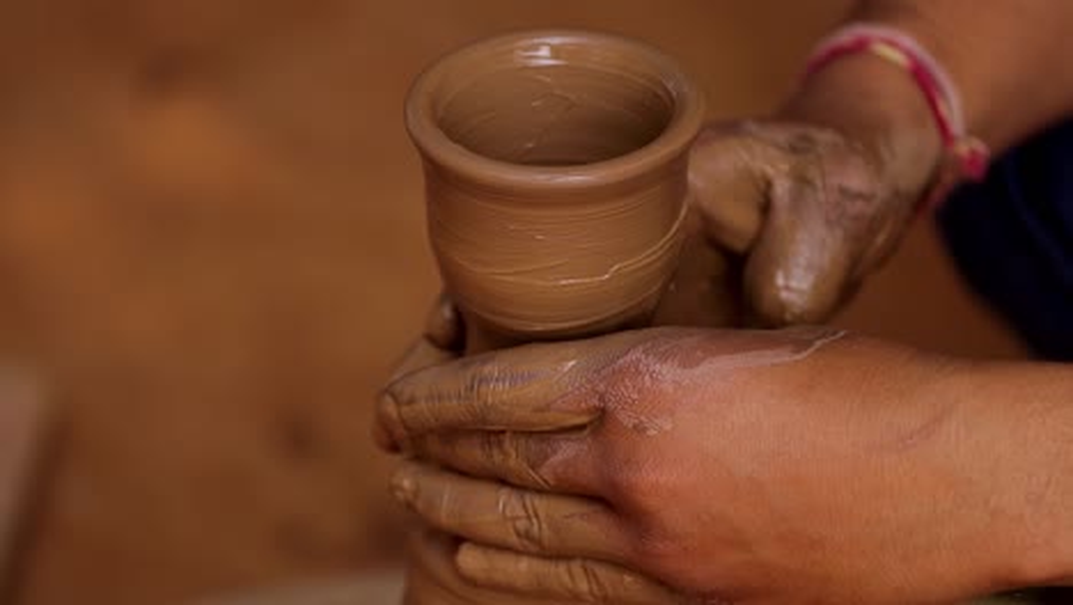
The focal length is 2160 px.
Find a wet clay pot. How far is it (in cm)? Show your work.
Location: (553, 179)
Endpoints: (544, 338), (565, 33)
Span in pixels = sqrt((565 - 544)^2 + (338 - 33)^2) = 306 px
Actual span: about 8.6 cm
Distance = focal length * actual span / span in pixels = 2160 * 8.6 / 306 = 60.7 cm
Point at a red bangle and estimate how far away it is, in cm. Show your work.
Location: (927, 85)
Endpoints: (849, 26), (987, 173)
Span in pixels = sqrt((987 - 849)^2 + (173 - 26)^2) = 202 px
Actual span: about 7.0 cm
Distance = focal length * actual span / span in pixels = 2160 * 7.0 / 202 = 74.9 cm
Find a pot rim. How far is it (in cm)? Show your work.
Location: (553, 173)
Endpoints: (406, 122), (702, 111)
Span in pixels = sqrt((702 - 406)^2 + (122 - 111)^2) = 296 px
Actual span: about 8.0 cm
Distance = focal length * actual span / span in pixels = 2160 * 8.0 / 296 = 58.4 cm
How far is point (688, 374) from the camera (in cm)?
59.7
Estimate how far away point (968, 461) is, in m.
0.59
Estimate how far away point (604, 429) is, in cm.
60.5
